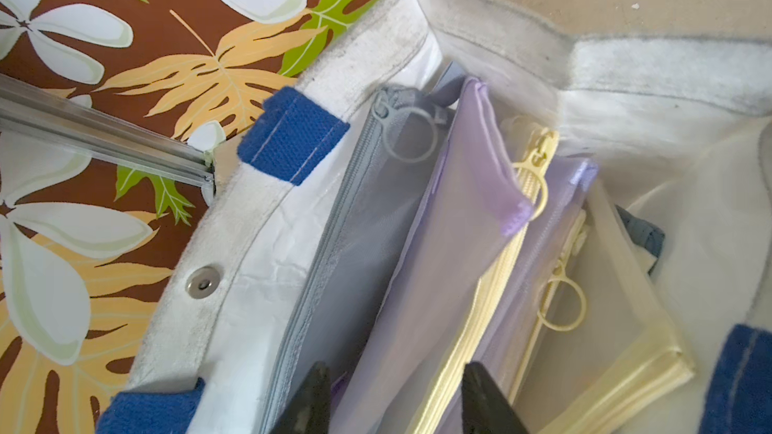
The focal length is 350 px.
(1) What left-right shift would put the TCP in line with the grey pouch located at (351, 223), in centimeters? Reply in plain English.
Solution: Best guess: 2.2 centimeters left.
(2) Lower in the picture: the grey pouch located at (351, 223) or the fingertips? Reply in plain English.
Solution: In the picture, the fingertips appear lower than the grey pouch located at (351, 223).
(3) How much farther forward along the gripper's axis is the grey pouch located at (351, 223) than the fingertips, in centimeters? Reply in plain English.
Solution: The grey pouch located at (351, 223) is 8.7 centimeters ahead.
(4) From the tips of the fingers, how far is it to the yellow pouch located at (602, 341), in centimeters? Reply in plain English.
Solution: Roughly 9.3 centimeters.
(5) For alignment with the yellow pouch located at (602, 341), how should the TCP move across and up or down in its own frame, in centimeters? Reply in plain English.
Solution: Aligning the claw with the yellow pouch located at (602, 341) in the gripper's frame takes 8.2 centimeters right and 2.6 centimeters down.
